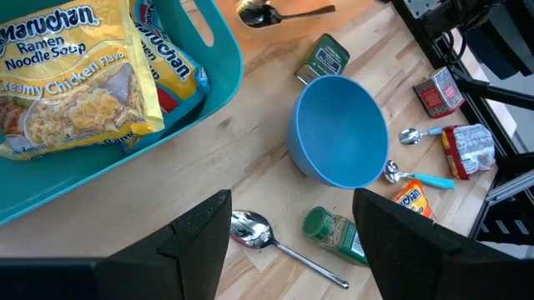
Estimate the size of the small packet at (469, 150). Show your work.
Actual span ≈ 9.4 cm
Edges: (464, 125), (475, 172)
Span in pixels = √((475 − 464)² + (172 − 125)²) = 48 px
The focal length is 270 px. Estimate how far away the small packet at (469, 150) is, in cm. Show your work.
Distance = focal length × actual span ÷ span in pixels = 270 × 9.4 ÷ 48 = 52.9 cm
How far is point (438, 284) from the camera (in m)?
0.061
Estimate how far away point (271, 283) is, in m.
0.331
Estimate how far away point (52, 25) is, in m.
0.216
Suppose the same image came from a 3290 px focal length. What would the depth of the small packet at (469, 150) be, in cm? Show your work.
Distance = focal length × actual span ÷ span in pixels = 3290 × 9.4 ÷ 48 = 644.3 cm
